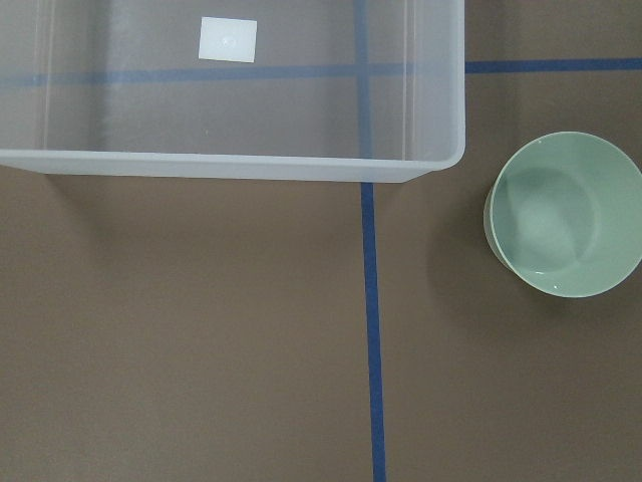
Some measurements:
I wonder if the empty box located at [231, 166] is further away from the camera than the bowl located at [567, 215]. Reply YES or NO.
NO

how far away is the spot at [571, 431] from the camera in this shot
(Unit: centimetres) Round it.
37 cm

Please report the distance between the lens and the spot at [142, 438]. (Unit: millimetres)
363 mm

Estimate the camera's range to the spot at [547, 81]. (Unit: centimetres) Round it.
38 cm

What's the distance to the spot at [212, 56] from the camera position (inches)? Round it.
15 in

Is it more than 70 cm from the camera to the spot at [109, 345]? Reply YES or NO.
NO

